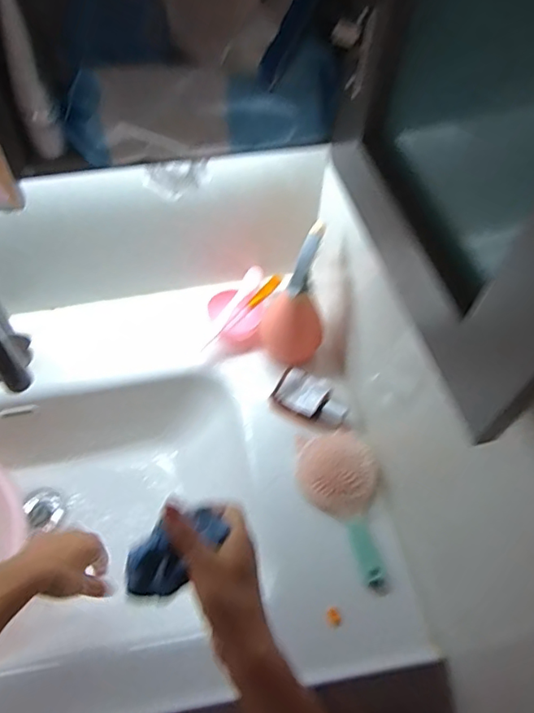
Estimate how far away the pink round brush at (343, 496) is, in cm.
61.0
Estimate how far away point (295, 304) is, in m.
0.619
